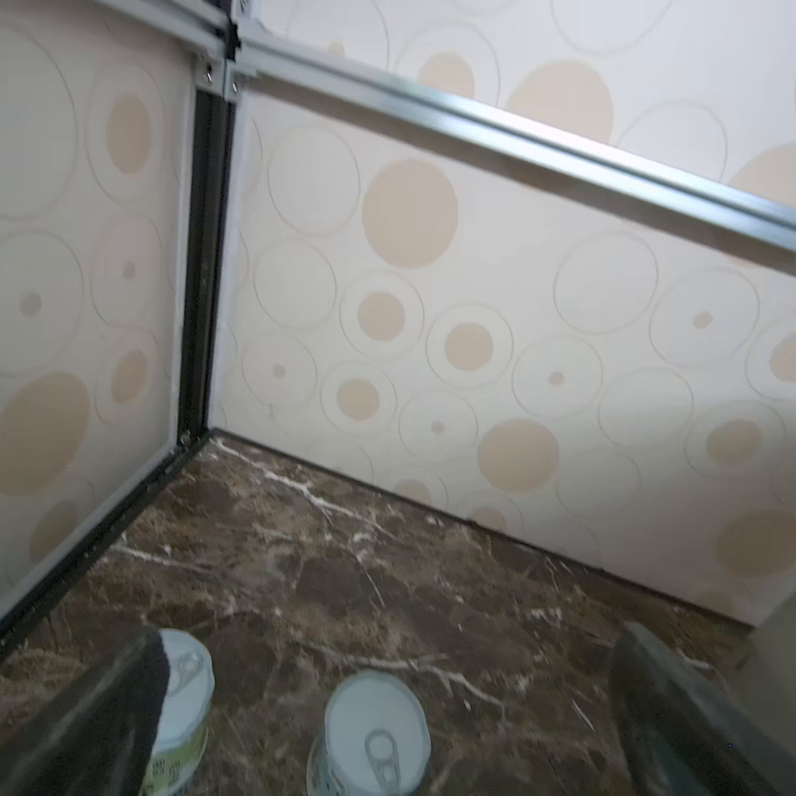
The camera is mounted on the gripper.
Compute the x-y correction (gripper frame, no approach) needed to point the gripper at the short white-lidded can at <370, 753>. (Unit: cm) left: 0.7 / down: 23.9
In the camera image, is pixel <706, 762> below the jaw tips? yes
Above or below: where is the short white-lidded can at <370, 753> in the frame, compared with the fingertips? below
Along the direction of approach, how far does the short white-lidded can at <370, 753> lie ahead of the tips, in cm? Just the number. 10.3
